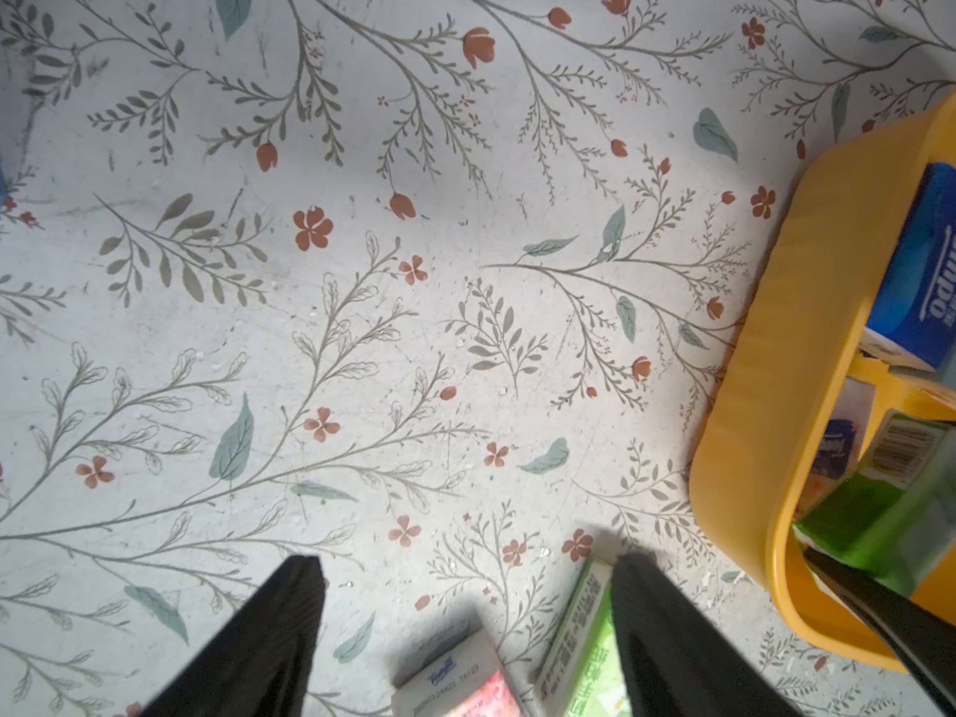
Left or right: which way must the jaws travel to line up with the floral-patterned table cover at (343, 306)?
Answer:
left
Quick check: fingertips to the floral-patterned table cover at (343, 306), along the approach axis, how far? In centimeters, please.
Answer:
11.1 cm
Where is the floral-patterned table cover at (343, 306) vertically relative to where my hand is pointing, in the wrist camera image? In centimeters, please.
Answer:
up: 1.2 cm
